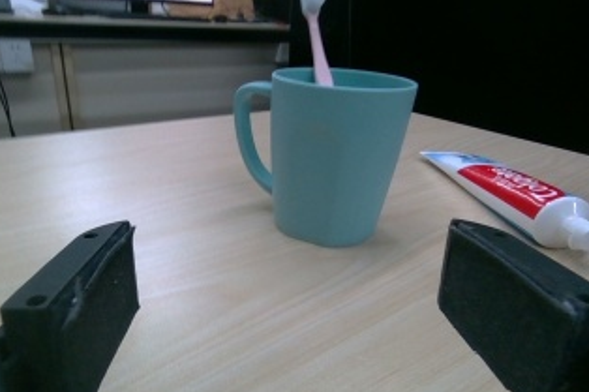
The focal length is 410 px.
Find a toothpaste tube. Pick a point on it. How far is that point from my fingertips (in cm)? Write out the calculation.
Where the fingertips would meet: at (284, 244), depth ≈ 11.4 cm
Toothpaste tube: at (552, 214), depth ≈ 26.4 cm
Forward = object depth − fingertip depth = 26.4 − 11.4 = 15.0 cm
Right of the fingertips ≈ 18.8 cm
Down from the fingertips ≈ -1.0 cm
Distance = √(forward² + right² + down²) = √(15.0² + 18.8² + (-1.0)²) = 24.1 cm
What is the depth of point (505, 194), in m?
0.303
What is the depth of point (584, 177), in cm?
41.4
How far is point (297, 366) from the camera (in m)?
0.173
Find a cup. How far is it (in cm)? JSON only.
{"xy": [338, 124], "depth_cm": 21.9}
